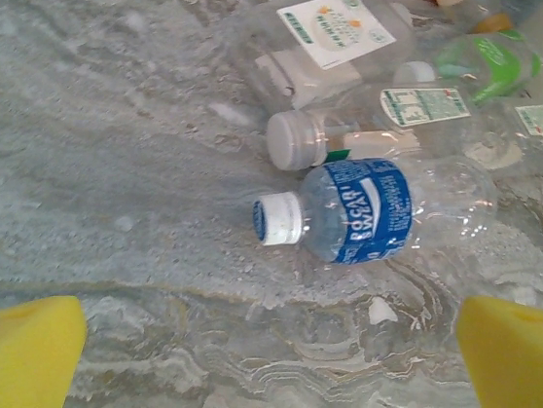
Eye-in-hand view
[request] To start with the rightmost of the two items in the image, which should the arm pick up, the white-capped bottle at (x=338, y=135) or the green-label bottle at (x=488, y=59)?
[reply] The green-label bottle.
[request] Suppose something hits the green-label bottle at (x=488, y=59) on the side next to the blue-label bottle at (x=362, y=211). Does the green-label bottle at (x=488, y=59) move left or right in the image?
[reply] Right.
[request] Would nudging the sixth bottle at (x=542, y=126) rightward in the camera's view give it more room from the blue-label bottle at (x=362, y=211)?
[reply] Yes.
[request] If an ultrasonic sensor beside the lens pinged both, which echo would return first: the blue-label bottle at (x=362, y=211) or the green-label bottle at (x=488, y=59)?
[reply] The blue-label bottle.
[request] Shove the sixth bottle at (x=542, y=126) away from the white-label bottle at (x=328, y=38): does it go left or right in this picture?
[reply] Right.
